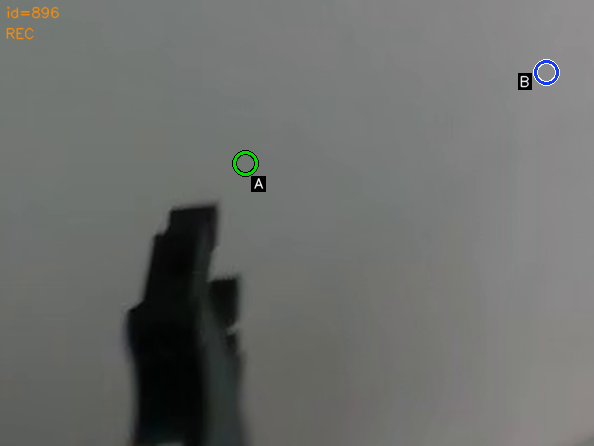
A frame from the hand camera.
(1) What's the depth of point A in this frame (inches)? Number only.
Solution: 22.4
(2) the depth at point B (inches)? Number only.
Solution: 24.6
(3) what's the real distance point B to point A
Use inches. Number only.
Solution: 6.3
